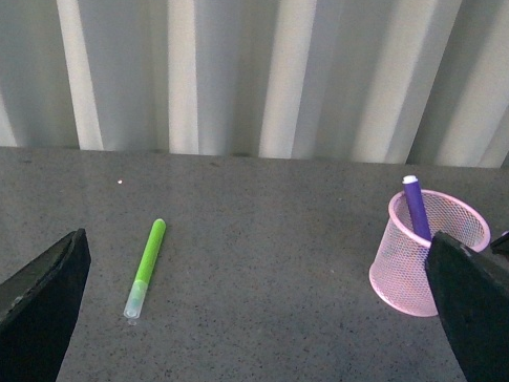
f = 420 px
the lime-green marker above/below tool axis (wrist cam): 25.1 centimeters down
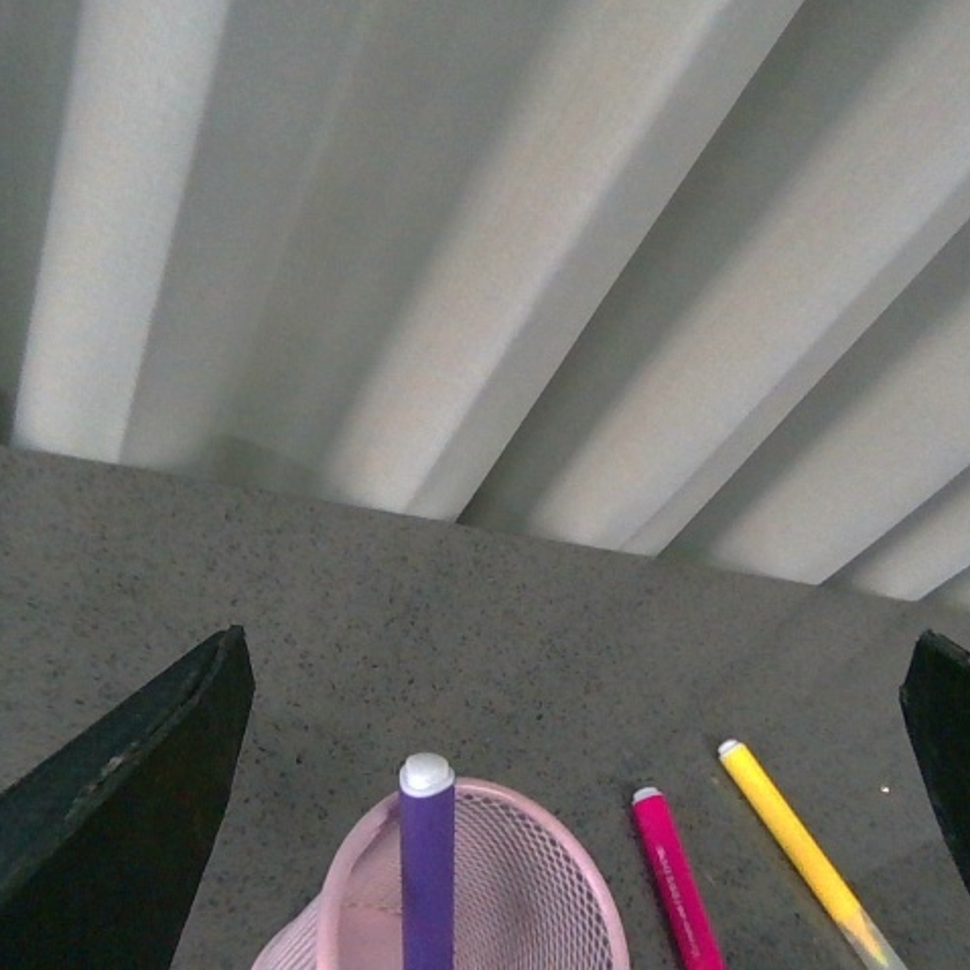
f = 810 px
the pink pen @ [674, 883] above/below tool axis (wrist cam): 26.4 centimeters down
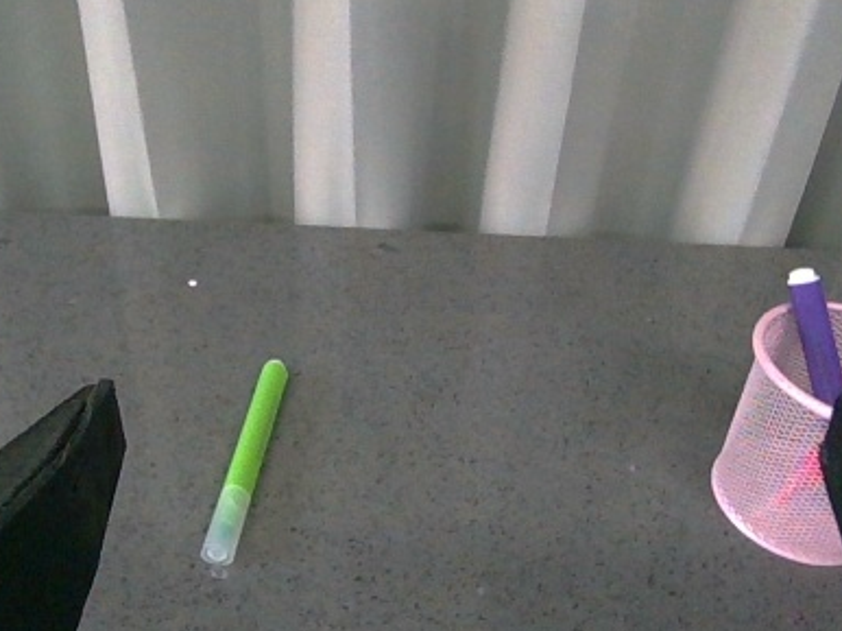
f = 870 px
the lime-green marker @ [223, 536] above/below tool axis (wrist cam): 25.5 centimeters down
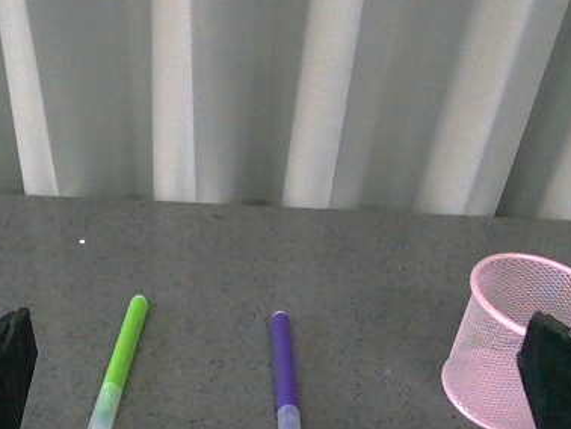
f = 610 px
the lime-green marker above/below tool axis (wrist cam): 25.1 centimeters down
